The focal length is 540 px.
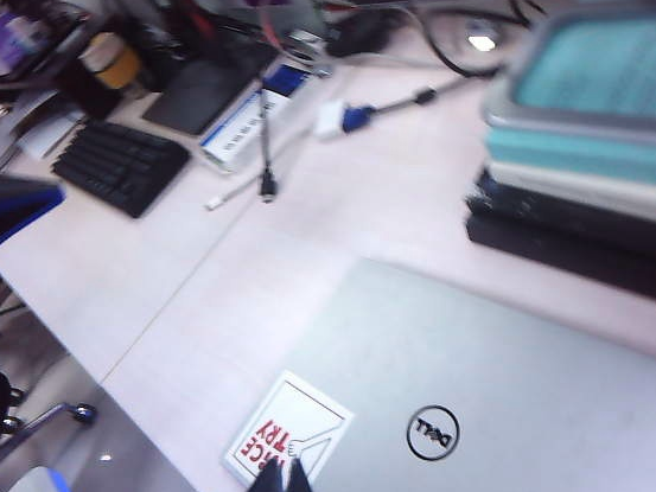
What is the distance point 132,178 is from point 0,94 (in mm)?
687

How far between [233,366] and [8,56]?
1.089m

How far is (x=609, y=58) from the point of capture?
1.371 feet

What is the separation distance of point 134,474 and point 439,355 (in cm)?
153.9

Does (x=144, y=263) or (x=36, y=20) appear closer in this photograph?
(x=144, y=263)

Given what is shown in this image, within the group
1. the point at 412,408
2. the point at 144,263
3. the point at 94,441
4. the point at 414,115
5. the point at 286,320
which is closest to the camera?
the point at 412,408

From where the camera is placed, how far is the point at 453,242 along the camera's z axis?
1.675ft

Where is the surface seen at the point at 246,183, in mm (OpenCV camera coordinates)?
(-113, -87, 748)

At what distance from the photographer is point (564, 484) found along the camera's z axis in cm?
33.6

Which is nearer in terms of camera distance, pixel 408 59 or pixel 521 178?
pixel 521 178

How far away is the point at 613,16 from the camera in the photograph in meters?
0.440

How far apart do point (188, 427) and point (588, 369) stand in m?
0.369

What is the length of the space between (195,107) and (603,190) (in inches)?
29.08

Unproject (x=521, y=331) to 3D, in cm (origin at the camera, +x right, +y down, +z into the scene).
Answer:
(14.8, 6.6, 41.1)

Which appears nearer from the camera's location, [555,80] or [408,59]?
[555,80]

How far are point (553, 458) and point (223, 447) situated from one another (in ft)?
0.943

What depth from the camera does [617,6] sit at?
0.443 metres

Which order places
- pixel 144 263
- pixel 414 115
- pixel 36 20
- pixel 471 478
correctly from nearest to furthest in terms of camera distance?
pixel 471 478 → pixel 414 115 → pixel 144 263 → pixel 36 20

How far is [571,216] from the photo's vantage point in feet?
1.357

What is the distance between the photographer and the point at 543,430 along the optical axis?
360 millimetres

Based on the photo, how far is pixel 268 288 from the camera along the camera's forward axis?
598 millimetres

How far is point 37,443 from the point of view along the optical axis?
1982 millimetres

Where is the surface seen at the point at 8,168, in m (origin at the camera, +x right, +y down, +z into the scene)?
(-0.740, -0.179, 1.278)
